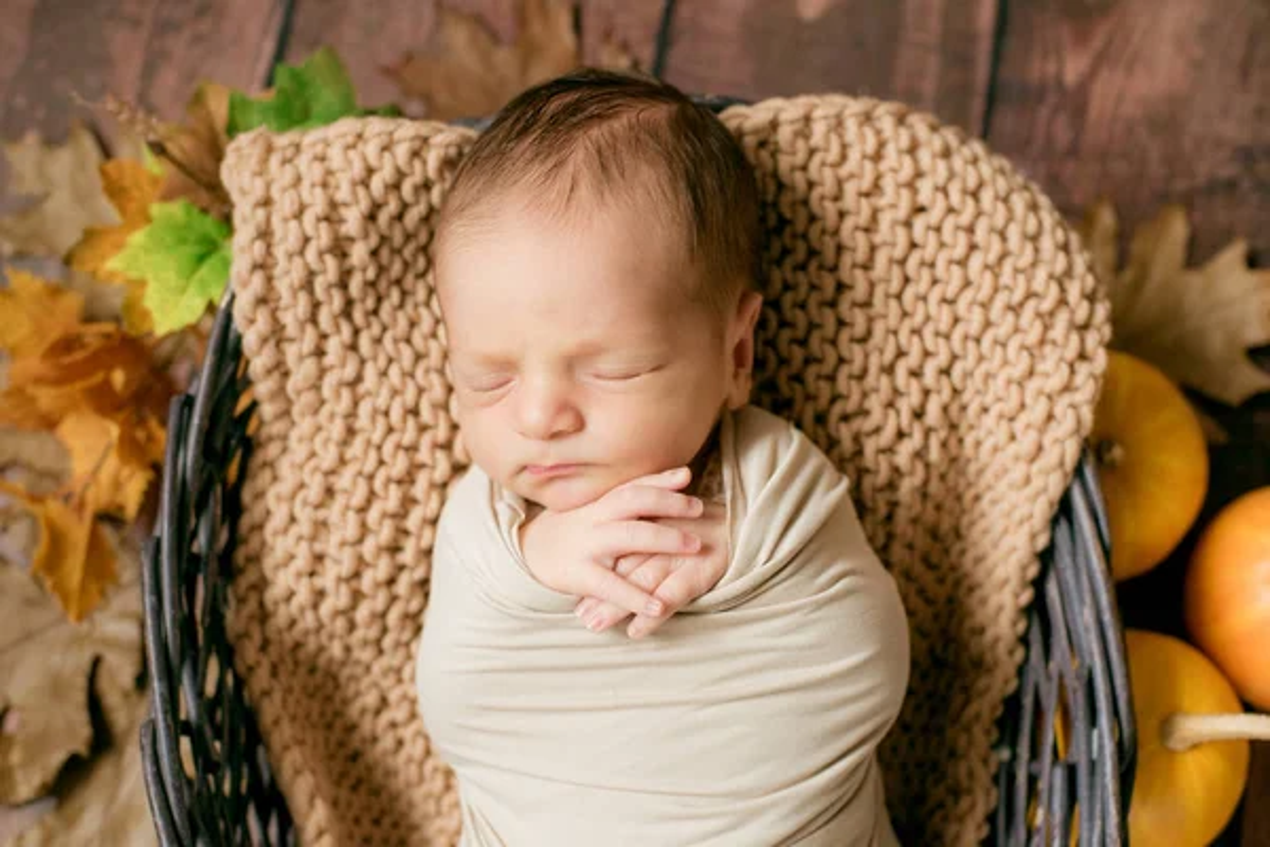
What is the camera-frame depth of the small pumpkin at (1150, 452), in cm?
61.4
